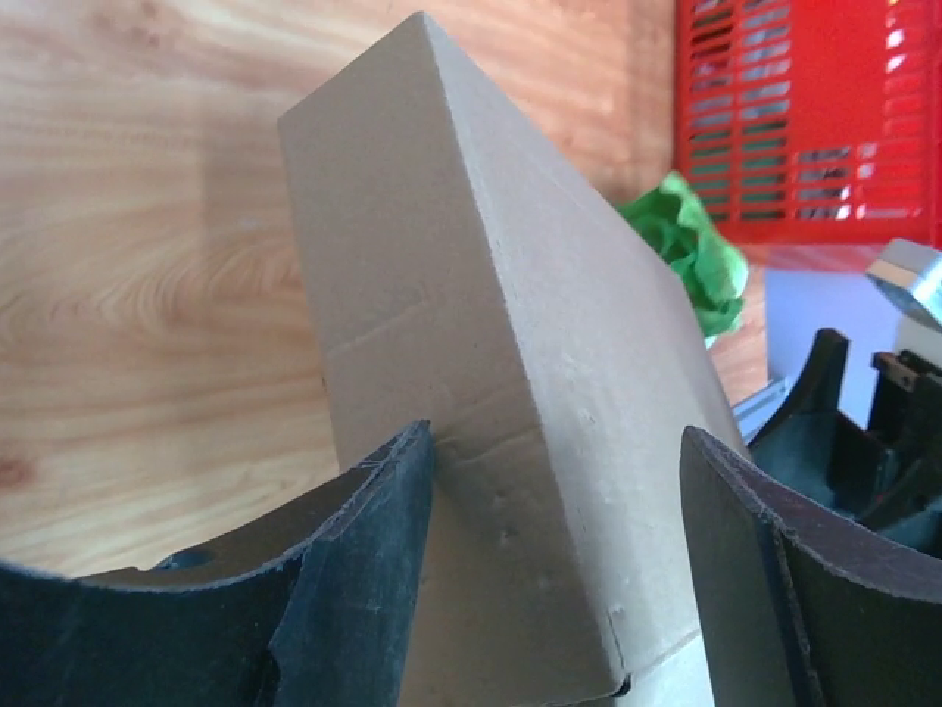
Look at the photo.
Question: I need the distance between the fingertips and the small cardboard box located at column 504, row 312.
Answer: ~3.2cm

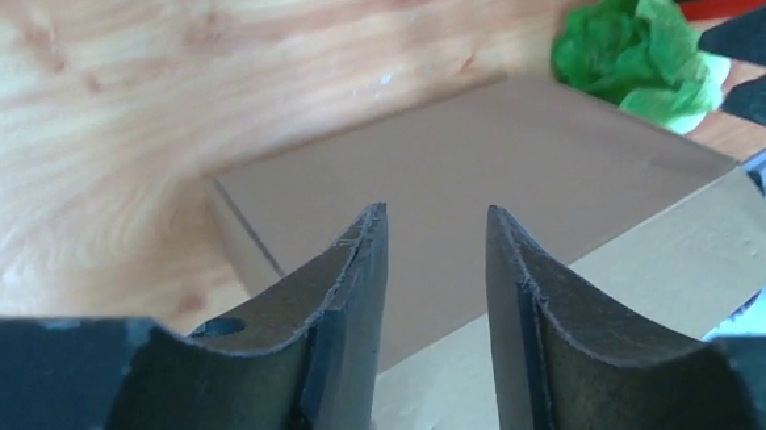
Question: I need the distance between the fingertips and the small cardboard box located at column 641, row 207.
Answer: ~17.5cm

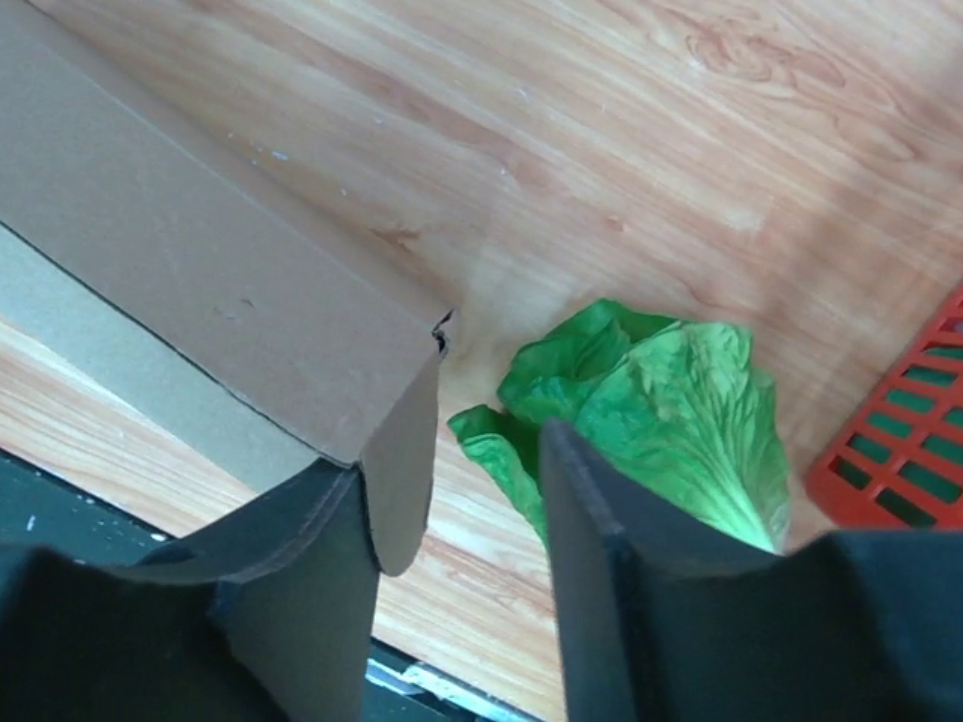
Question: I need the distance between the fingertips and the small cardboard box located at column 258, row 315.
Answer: ~4.9cm

